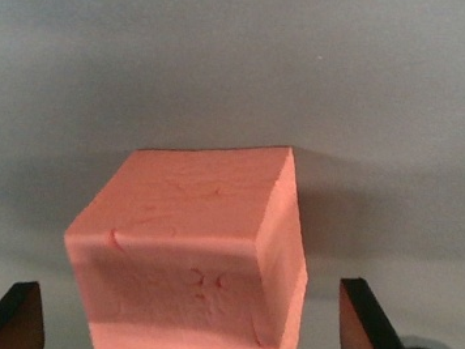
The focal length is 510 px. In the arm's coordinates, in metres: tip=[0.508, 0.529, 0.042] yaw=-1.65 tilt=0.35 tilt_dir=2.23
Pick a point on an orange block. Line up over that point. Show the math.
Orange block: pixel (196, 267)
Going straight down, the gripper lands at: (192, 289)
Offset right in the image ≈ 0.009 m
Offset up in the image ≈ 0.026 m
Image right, in the arm's axes = (cos(yaw), sin(yaw)) = (cos(-1.65), sin(-1.65)) = (-0.079, -0.997)
Image up, in the arm's axes = (-sin(yaw), cos(yaw)) = (0.997, -0.079)
Move = offset right × image right + offset up × image up = 0.009 × (-0.079, -0.997) + 0.026 × (0.997, -0.079) = (0.025, -0.011) m
Target = tip + move = (0.508, 0.529) + (0.025, -0.011) = (0.533, 0.518) m
Distance to move = √(0.025² + (-0.011)²) = 0.027 m
Lined up already (within 0.02 m)? 0.027 ≥ 0.02, so no
